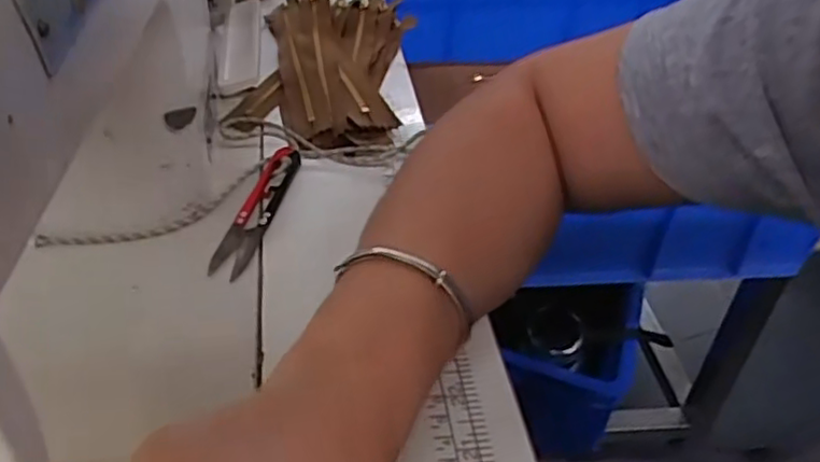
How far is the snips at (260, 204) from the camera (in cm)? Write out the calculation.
Endpoints: (285, 147), (211, 275)
Physical size ≈ 8.6 cm
Size in the image = √((285 - 211)² + (275 - 147)²) = 148 px
Focal length ≈ 710 px
Distance from the camera = focal length · physical size / size in the image = 710 · 8.6 / 148 = 41.3 cm
